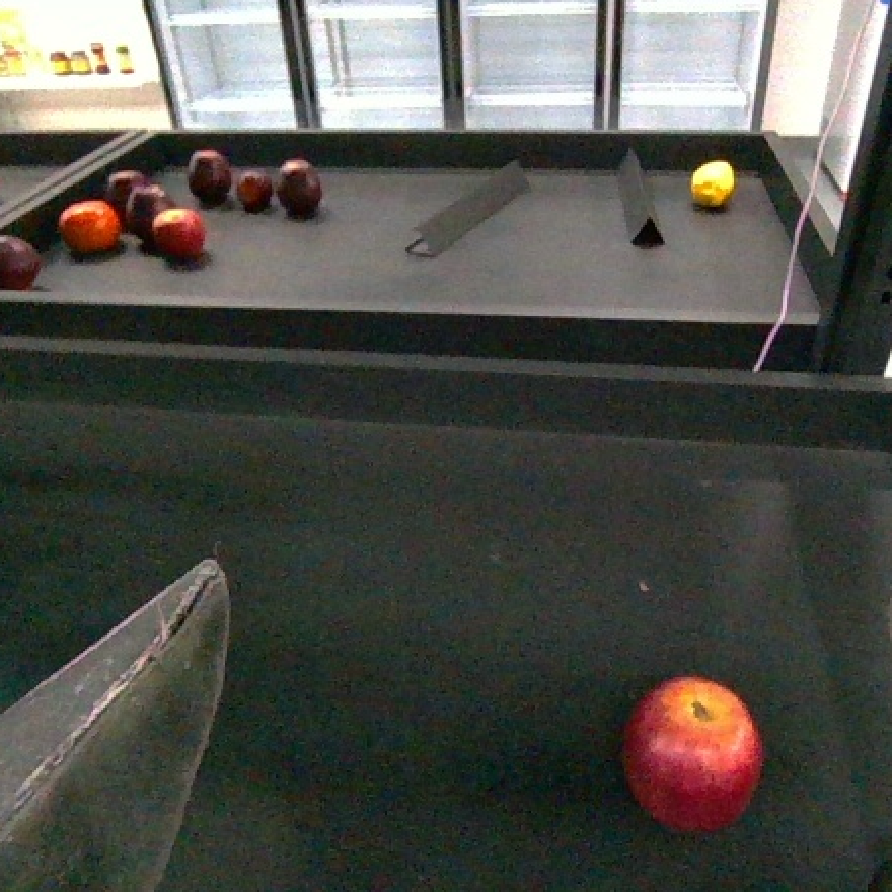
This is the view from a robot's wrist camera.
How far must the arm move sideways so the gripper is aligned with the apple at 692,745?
From here, 10.4cm right.

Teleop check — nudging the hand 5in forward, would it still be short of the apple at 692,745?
Yes.

